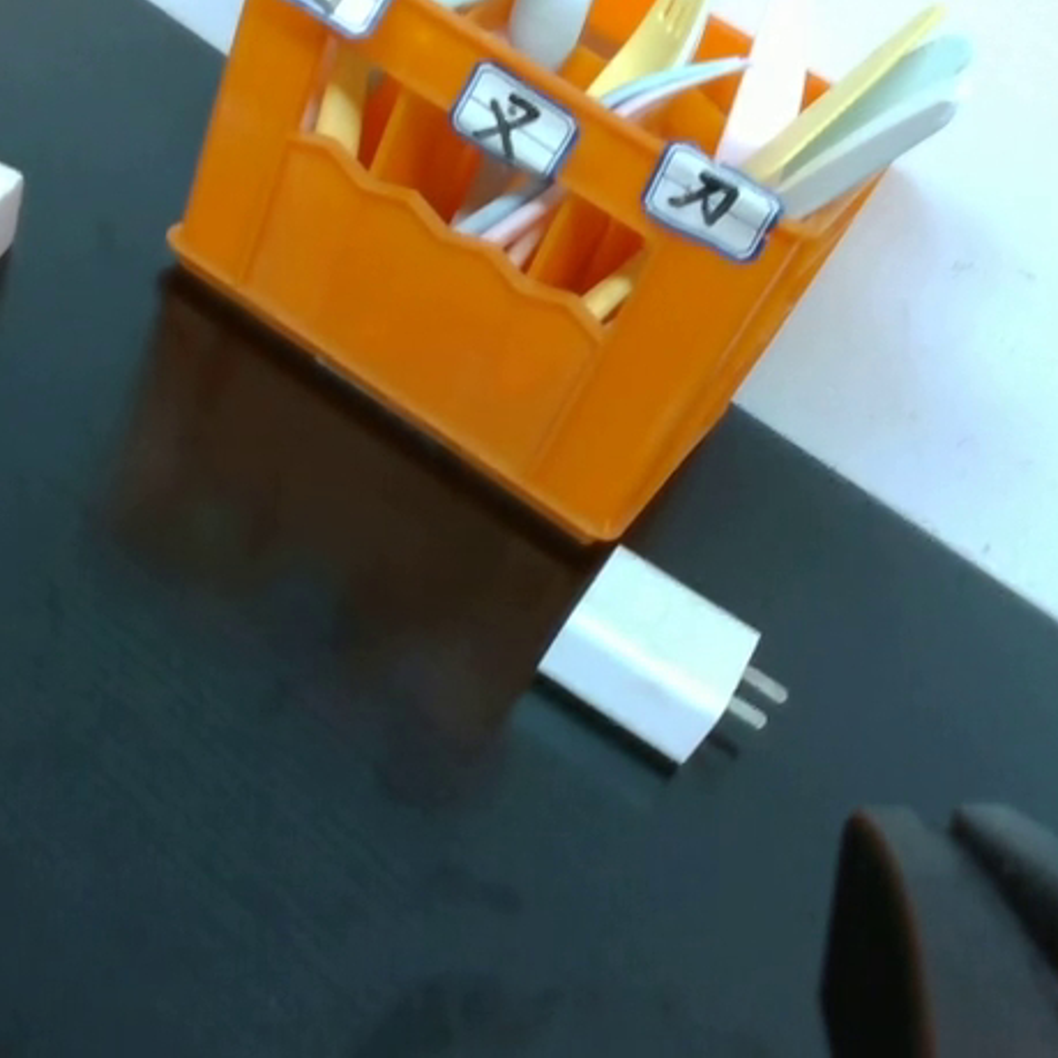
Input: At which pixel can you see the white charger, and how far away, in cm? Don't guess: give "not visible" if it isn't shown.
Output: <655, 653>, 40.4 cm
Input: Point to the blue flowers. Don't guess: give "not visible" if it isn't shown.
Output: not visible
